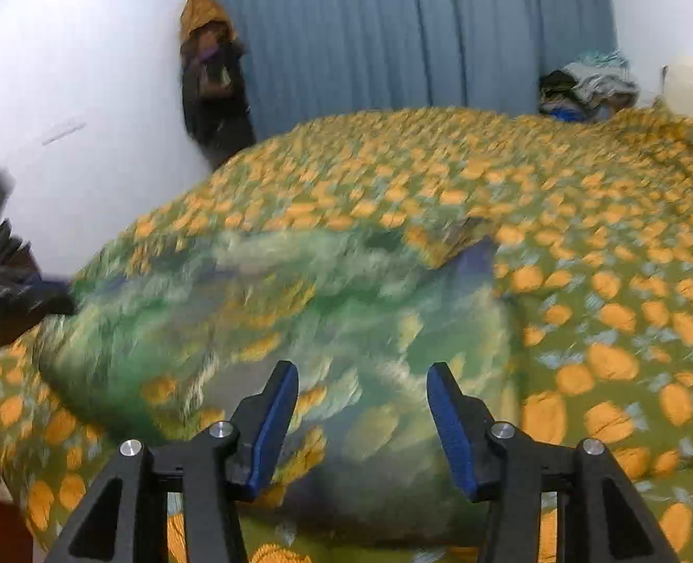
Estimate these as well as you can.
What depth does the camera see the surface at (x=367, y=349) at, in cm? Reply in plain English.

That's 18.0 centimetres.

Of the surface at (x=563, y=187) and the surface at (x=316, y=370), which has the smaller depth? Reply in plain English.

The surface at (x=316, y=370) is nearer.

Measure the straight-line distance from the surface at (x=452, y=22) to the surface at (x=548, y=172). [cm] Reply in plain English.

Around 177.4 centimetres, point to point.

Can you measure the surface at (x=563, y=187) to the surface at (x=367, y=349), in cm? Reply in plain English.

56.9 centimetres or so.

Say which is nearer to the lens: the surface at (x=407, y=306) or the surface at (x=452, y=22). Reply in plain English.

The surface at (x=407, y=306) is in front.

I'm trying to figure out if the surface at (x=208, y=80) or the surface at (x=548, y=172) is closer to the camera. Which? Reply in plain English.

Pretty sure it's the surface at (x=548, y=172).

